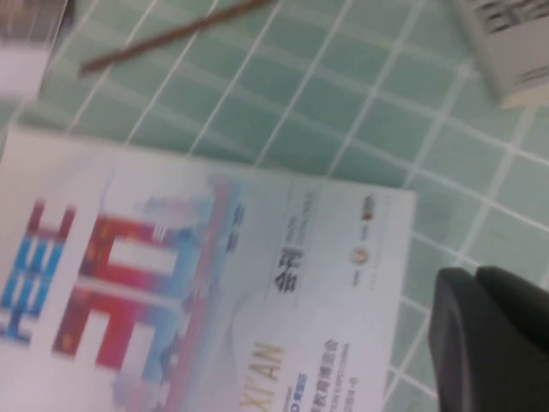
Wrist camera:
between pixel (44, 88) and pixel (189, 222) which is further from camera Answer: pixel (44, 88)
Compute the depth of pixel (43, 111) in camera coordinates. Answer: 407 mm
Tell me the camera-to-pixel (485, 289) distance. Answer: 96 mm
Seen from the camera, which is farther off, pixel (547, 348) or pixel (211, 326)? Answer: pixel (211, 326)
